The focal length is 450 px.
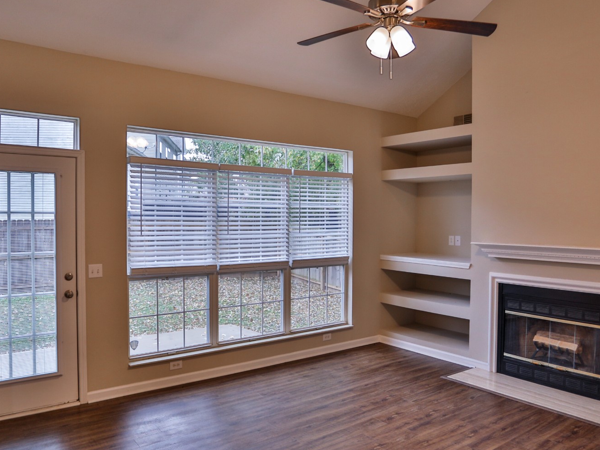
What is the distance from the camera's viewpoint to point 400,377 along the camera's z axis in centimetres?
438

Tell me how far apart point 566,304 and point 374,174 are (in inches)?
100

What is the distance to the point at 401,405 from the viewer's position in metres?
3.72

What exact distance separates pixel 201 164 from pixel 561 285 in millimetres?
3382

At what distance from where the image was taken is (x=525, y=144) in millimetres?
4126

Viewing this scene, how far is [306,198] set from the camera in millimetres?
5013

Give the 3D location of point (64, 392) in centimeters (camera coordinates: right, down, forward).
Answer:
(-191, 136, 366)

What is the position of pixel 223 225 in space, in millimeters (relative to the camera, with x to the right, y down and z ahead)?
(-749, 6, 4424)

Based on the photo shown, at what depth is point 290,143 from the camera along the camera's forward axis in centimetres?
487

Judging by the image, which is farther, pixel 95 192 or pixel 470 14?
pixel 470 14

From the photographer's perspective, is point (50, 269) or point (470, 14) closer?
point (50, 269)

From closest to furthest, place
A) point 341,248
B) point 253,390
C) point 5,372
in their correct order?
point 5,372 < point 253,390 < point 341,248

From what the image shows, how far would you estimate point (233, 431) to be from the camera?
3.26 meters

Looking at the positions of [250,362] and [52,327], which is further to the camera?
[250,362]

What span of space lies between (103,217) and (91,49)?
4.50ft

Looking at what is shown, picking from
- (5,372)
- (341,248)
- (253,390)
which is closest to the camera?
(5,372)

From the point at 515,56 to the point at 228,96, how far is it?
109 inches

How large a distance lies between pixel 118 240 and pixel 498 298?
356cm

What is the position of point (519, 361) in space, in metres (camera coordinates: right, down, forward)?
(2.06, 1.28, 4.20)

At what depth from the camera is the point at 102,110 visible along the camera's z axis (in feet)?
12.4

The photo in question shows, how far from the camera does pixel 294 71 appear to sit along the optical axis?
14.9 feet

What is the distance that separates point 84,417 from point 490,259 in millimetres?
3835

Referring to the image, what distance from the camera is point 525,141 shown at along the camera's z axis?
13.5 feet
